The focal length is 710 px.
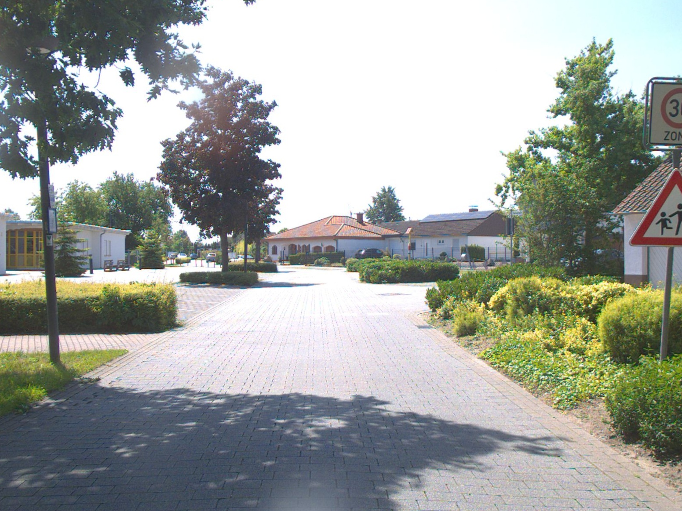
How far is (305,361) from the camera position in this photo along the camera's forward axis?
32.7 ft

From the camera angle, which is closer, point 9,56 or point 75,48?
point 75,48

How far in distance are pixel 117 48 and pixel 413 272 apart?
2846 cm

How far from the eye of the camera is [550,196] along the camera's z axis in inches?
1090

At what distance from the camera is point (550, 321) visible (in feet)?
34.4

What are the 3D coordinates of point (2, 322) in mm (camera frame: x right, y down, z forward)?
(-6256, 1186, 13023)

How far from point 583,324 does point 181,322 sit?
358 inches

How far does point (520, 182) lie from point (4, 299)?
2028 centimetres

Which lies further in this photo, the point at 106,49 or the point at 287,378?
the point at 287,378

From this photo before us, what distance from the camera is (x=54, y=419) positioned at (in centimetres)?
664

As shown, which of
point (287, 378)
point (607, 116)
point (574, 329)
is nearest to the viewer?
point (287, 378)

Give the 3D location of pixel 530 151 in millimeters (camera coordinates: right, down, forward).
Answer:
(8107, -4253, 30539)

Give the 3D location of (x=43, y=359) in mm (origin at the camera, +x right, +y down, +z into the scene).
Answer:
(-4318, 1433, 10233)

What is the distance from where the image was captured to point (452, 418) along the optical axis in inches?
260

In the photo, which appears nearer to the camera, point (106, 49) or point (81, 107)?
point (106, 49)

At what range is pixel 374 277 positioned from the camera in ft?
112

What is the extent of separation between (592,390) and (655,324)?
1.31 meters

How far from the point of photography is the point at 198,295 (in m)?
25.8

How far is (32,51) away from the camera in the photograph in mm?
8100

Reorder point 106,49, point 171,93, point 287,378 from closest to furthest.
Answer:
1. point 106,49
2. point 171,93
3. point 287,378

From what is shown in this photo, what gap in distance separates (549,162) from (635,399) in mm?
23704

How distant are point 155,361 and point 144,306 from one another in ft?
13.0

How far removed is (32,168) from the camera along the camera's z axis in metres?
8.05
